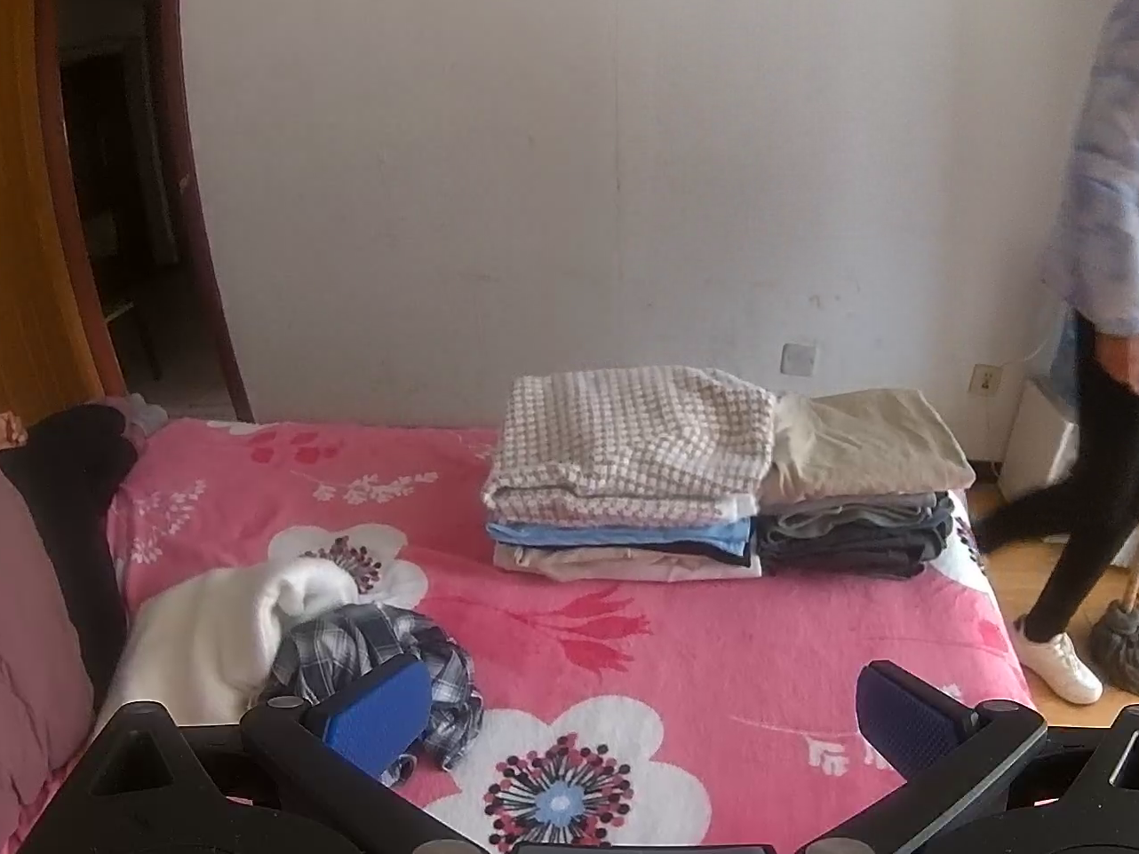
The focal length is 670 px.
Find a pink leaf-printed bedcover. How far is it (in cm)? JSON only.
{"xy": [648, 715], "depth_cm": 56.0}
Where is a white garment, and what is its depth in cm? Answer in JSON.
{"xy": [203, 646], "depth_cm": 49.9}
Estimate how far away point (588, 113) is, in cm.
121.8
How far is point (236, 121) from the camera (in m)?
1.234
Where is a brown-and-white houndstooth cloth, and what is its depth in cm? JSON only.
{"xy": [613, 446], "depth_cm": 64.4}
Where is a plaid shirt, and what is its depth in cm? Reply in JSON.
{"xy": [331, 651], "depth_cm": 46.8}
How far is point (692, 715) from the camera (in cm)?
55.9
